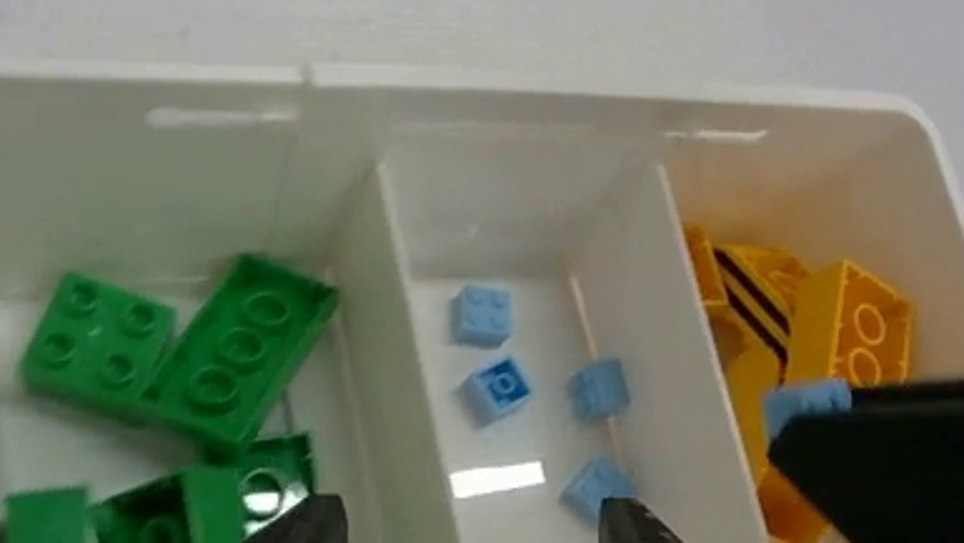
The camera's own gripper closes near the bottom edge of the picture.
**In which direction and by how much should the end effector translate sideways to align with the green lego at pixel (249, 341)? Answer in inches. A rough figure will do. Spell it out.**
Three inches left

**How far to go forward till I'm level with the small light blue lego at pixel (499, 386)? Answer in inches. A rough figure will do. Spell it out.**
Five inches

**From the tips of the fingers, how far forward along the approach axis is the green lego at pixel (249, 341)? Answer in inches. A rough figure will do. Spell it out.**
Four inches

